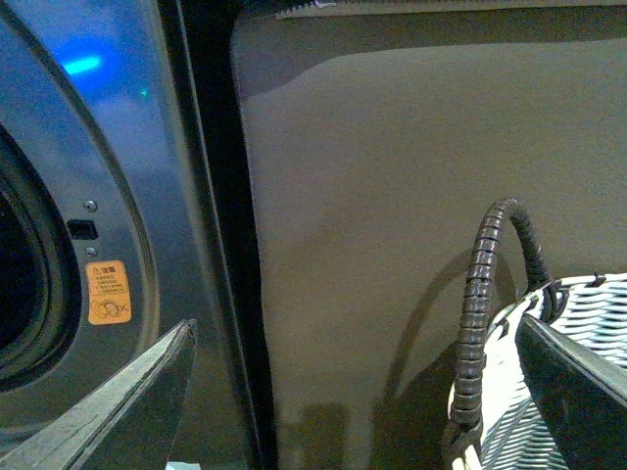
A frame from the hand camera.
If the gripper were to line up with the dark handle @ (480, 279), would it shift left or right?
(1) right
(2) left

1

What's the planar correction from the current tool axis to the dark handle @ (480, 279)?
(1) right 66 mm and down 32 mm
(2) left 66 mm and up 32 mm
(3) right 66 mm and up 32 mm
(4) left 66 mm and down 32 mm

1

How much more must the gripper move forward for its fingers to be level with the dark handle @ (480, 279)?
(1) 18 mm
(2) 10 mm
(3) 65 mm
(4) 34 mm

3

